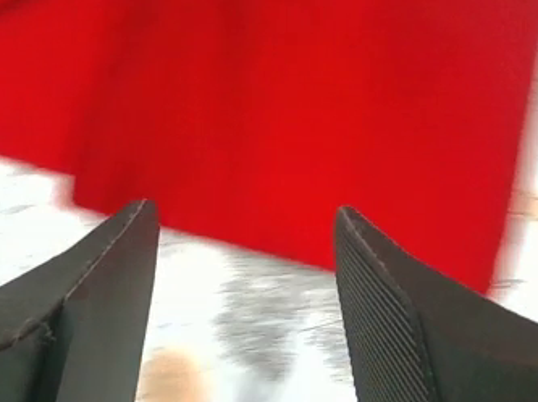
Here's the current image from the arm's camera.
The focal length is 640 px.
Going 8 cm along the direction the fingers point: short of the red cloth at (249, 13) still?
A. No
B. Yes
B
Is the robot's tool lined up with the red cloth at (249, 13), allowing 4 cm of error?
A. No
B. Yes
A
